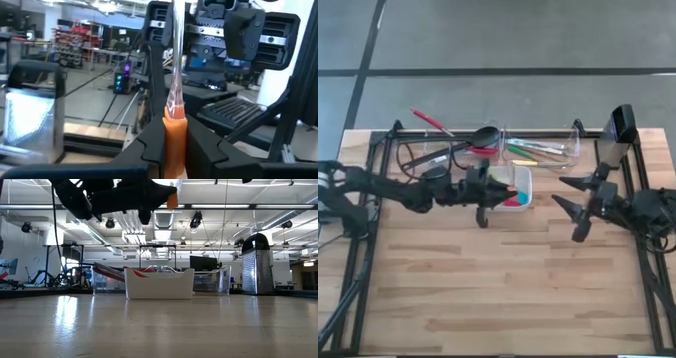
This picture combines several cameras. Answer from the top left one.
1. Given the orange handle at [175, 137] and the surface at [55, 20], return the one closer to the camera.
The orange handle at [175, 137].
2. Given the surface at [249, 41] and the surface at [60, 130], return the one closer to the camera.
The surface at [249, 41].
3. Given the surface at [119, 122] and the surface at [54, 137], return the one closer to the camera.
The surface at [54, 137].
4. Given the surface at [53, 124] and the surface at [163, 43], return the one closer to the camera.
The surface at [163, 43].
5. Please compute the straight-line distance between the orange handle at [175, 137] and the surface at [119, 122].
Roughly 2951 millimetres.
